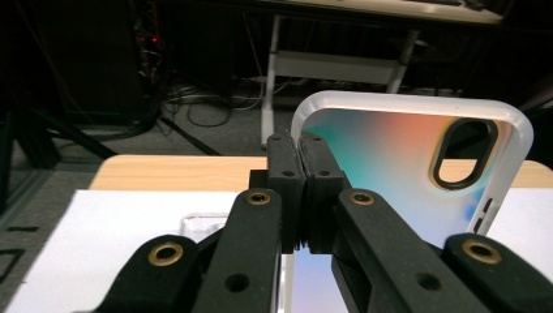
[INFO] depth reading for the case at x=418, y=163: 136 mm
[INFO] farther of the surface at x=479, y=244 and the surface at x=527, y=204: the surface at x=527, y=204
[INFO] the surface at x=134, y=18 depth (from camera): 1452 mm
[INFO] the surface at x=300, y=42 camera distance: 1708 mm
[INFO] the surface at x=94, y=146 depth from viewpoint: 1169 mm
